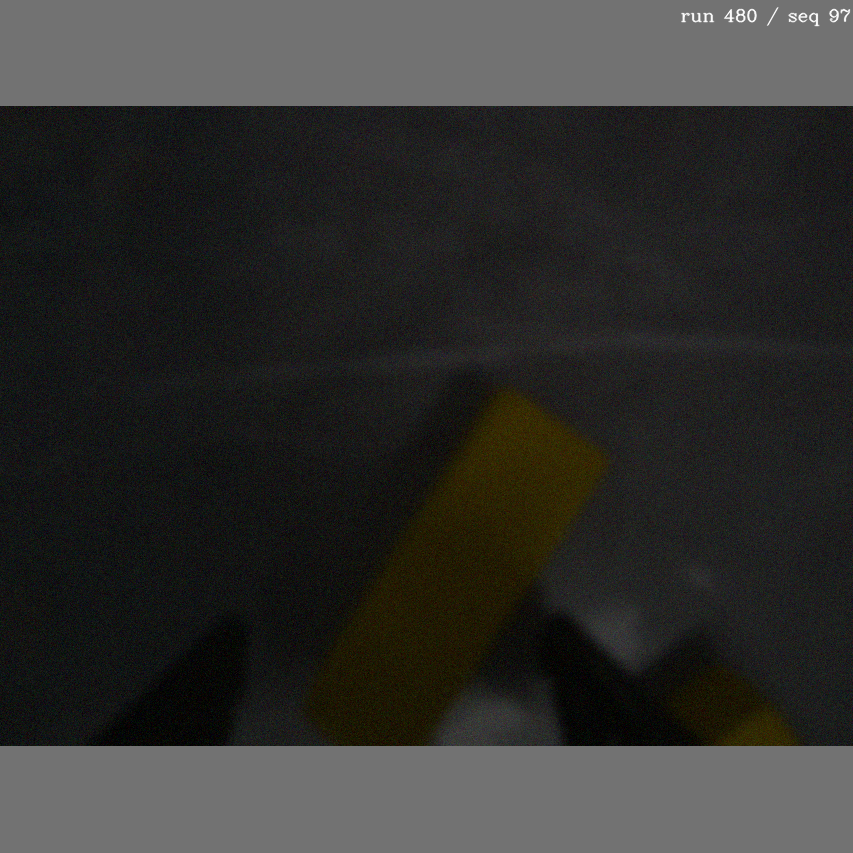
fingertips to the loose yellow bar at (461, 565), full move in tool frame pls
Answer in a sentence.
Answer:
Move 0.6 inches to the right, 0.8 inches up and 0.1 inches forward.
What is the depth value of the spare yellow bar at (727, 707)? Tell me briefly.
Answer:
Depth: 3.4 inches.
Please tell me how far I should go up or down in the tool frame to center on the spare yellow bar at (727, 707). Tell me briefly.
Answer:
Offset is 0.3 inches down.
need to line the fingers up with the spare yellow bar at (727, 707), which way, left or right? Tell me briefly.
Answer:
Right, I think.
